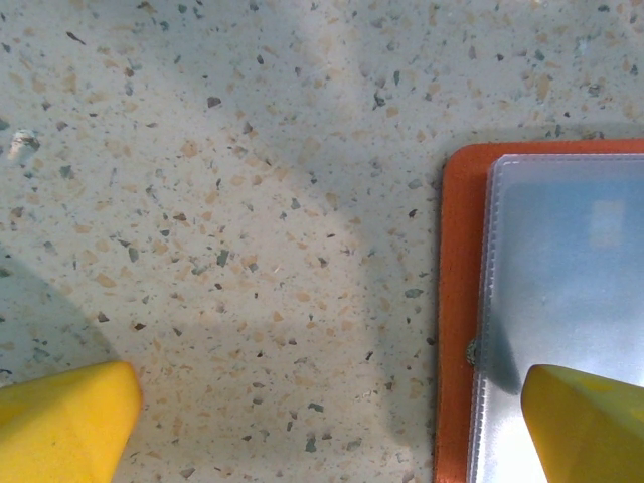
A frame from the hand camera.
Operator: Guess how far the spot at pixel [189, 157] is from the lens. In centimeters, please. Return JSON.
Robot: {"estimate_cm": 8.7}
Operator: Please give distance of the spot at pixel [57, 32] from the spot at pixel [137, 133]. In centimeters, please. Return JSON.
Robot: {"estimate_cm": 2.5}
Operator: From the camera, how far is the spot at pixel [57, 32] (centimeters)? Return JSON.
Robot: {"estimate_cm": 8.1}
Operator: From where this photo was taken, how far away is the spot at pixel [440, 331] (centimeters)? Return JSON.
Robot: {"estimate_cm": 10.0}
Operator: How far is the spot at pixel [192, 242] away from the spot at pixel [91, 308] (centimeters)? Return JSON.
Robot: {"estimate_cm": 2.8}
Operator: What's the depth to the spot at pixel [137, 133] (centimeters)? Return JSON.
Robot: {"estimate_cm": 8.5}
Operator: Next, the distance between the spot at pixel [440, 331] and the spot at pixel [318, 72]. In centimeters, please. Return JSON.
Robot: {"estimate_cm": 7.0}
